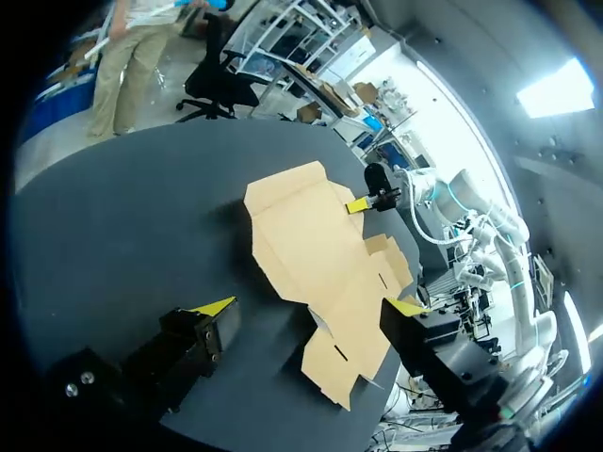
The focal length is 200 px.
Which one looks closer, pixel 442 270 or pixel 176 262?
pixel 176 262

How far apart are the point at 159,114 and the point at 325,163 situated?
4.994 feet

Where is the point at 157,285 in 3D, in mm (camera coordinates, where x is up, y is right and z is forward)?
(-60, -171, 169)

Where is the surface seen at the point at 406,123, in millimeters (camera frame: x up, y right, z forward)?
(2507, 2207, 3676)

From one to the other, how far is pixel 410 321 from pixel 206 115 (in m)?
1.735

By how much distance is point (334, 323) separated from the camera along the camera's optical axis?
0.306 m

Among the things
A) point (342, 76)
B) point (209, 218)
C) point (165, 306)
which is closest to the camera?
point (165, 306)

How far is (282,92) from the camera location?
2.791m

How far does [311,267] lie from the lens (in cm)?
30.7

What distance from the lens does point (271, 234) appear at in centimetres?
27.3

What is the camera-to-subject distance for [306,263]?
303 mm

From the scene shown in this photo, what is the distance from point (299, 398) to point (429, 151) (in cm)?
490.6

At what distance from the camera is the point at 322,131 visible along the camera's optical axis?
2.334 ft

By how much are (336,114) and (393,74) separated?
3.958 m

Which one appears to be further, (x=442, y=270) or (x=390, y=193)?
(x=442, y=270)

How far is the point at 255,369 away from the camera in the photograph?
7.62 inches

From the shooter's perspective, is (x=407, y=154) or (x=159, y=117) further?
(x=407, y=154)

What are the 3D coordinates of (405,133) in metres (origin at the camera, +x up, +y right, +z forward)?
(2.289, 2.183, 3.768)

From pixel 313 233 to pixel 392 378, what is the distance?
0.367m

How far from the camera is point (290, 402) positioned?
191mm

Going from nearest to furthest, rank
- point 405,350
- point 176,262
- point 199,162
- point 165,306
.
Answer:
point 405,350
point 165,306
point 176,262
point 199,162

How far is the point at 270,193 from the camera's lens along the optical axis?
0.929 feet

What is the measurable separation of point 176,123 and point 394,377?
701 mm
